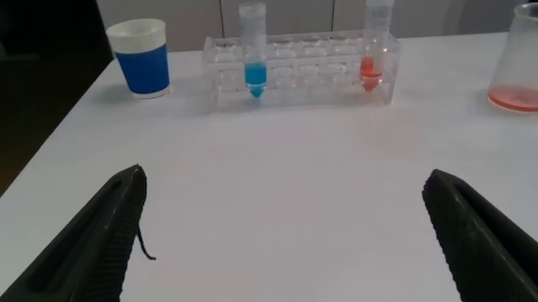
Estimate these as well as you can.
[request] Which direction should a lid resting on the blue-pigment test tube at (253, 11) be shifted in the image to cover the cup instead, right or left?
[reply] left
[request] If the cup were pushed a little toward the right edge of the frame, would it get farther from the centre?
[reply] no
